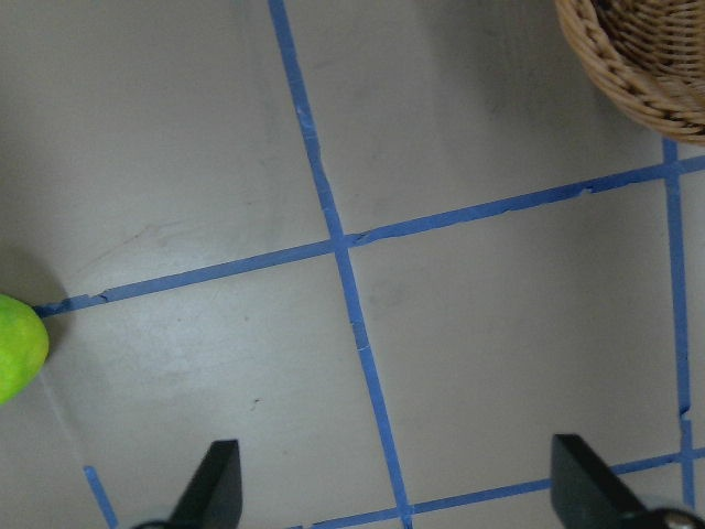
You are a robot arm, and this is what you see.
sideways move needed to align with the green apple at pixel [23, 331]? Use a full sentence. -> The lateral shift required before the jaws line up with the green apple at pixel [23, 331] is 9.5 inches left.
